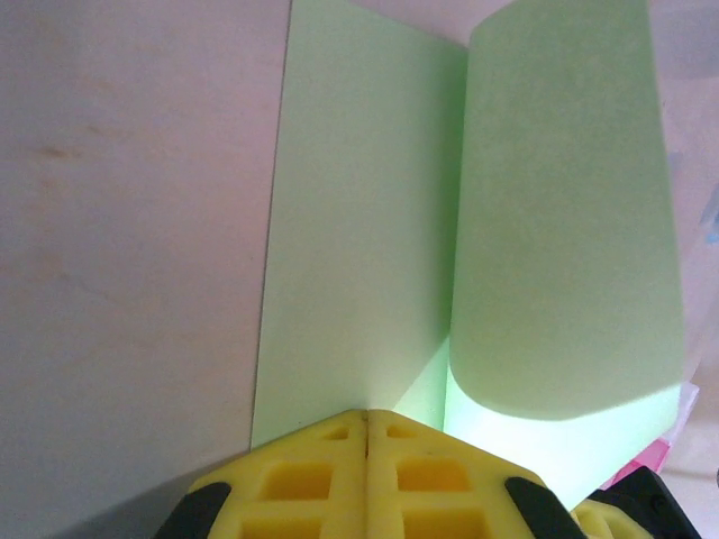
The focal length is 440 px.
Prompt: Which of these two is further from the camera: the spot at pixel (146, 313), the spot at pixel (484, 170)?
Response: spot at pixel (484, 170)

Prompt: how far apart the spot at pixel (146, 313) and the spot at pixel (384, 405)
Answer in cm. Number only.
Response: 5.3

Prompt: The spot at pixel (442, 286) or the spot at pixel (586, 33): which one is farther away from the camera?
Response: spot at pixel (442, 286)

